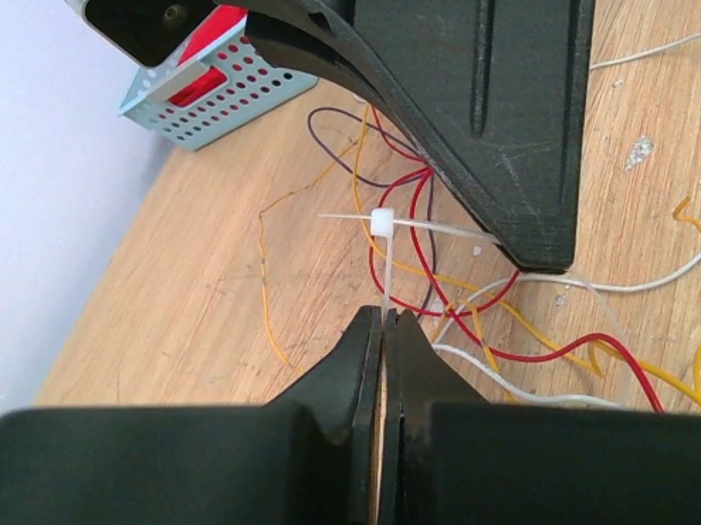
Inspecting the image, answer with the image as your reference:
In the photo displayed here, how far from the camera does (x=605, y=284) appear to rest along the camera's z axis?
0.22 meters

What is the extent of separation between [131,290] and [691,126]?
476mm

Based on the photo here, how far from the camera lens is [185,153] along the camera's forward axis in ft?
2.01

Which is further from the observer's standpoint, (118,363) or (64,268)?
(64,268)

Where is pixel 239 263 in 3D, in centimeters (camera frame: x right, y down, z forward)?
(-8.3, 0.1, 42.4)

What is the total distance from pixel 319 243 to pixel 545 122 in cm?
25.5

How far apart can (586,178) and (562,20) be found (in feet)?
0.47

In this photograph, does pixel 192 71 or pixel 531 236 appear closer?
pixel 531 236

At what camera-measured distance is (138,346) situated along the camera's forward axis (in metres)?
0.47

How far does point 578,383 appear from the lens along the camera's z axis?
20.6cm

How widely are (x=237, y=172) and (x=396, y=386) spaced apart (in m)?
0.44

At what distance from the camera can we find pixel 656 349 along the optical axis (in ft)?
0.63

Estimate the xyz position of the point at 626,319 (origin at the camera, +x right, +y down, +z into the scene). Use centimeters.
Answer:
(10.5, 2.2, 20.5)

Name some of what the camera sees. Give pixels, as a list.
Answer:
- white zip tie (382,223)

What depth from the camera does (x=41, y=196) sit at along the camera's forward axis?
1.969 feet

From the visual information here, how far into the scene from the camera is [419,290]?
28.5cm

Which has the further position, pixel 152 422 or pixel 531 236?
pixel 531 236

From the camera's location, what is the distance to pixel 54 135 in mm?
606
